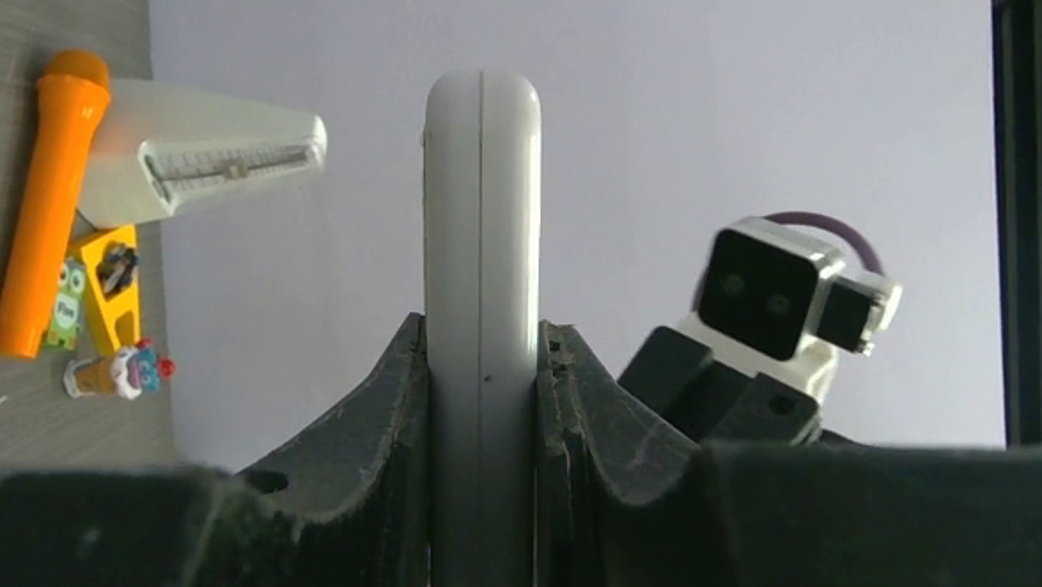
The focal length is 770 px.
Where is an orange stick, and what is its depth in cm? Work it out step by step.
Pixel: (75, 82)
Edge pixels: (27, 357), (80, 51)
Size in the image = √((80 − 27)² + (357 − 51)²) = 311 px
Real size ≈ 23.1 cm
Depth = focal length × real size / size in the image = 770 × 23.1 / 311 = 57.2 cm
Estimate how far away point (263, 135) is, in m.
0.625
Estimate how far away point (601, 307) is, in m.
0.856
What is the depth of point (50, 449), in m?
0.570
